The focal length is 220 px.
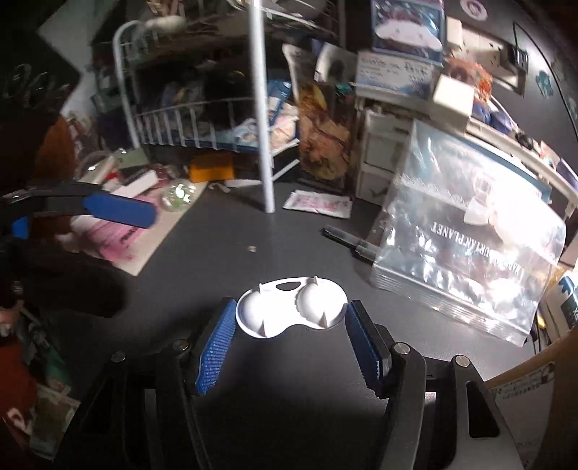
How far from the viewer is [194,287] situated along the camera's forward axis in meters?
0.20

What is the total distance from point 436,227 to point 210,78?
1.020ft

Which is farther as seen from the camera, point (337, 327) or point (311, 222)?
point (311, 222)

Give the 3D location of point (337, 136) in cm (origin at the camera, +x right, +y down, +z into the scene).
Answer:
(6.3, -14.2, 25.7)

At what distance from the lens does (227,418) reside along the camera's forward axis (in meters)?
0.12

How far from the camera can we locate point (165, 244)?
0.811ft

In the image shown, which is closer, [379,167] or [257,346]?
[257,346]

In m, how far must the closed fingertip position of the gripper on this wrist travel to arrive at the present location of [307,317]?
0.02

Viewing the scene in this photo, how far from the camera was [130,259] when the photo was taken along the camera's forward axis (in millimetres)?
227

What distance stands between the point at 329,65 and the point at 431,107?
16.3cm

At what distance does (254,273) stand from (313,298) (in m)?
0.11

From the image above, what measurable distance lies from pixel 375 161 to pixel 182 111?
28.1 cm

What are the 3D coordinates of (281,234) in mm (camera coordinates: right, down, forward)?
(-7, -14, 251)

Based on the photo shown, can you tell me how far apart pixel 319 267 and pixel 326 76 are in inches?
10.15

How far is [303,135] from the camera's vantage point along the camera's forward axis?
0.28 metres

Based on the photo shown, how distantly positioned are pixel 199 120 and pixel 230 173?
103 millimetres

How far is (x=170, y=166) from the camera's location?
0.35 meters

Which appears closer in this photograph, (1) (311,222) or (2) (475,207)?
(2) (475,207)

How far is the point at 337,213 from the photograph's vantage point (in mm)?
270

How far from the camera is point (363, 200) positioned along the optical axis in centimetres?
29.3

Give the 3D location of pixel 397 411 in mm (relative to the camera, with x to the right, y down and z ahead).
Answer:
(30, 46, 44)

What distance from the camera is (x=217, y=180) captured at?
346 millimetres

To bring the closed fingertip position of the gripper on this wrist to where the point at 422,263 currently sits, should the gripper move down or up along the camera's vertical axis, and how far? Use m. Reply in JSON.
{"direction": "up", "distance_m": 0.021}

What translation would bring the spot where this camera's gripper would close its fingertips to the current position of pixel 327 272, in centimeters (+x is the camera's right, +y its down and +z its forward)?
(3.6, -1.1, 8.4)

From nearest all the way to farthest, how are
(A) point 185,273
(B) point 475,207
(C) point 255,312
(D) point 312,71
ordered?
(C) point 255,312 < (B) point 475,207 < (A) point 185,273 < (D) point 312,71

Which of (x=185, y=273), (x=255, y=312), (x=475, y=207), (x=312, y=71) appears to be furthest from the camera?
(x=312, y=71)

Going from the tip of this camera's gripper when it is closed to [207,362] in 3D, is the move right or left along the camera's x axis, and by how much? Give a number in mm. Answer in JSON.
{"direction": "left", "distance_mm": 31}
